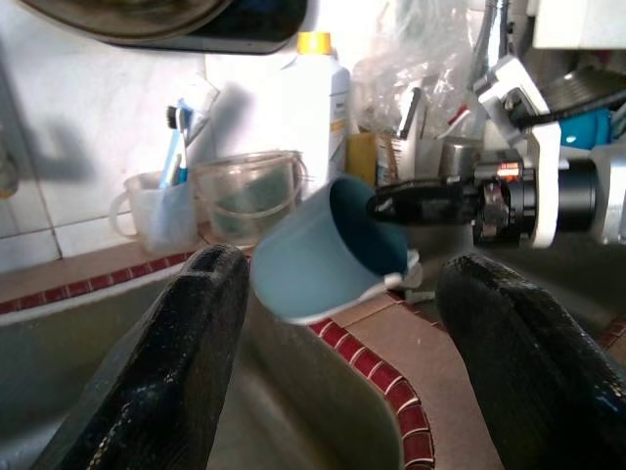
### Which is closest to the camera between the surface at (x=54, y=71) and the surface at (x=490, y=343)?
The nearer to the camera, of the surface at (x=54, y=71) and the surface at (x=490, y=343), is the surface at (x=490, y=343).

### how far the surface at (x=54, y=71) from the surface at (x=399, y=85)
The Euclidean distance from the surface at (x=54, y=71) to the surface at (x=399, y=85) measures 0.405 m.

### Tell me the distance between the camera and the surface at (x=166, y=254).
The distance between the camera and the surface at (x=166, y=254) comes out to 0.438 m.

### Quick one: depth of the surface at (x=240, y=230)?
Relative to the camera, the surface at (x=240, y=230) sits at a depth of 0.431 m.

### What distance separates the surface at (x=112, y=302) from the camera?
The camera is separated from the surface at (x=112, y=302) by 0.391 m.

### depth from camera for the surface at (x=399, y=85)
Measured from the camera, the surface at (x=399, y=85) is 0.538 m away.

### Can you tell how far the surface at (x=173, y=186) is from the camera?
From the viewpoint of this photo, the surface at (x=173, y=186) is 0.414 m away.

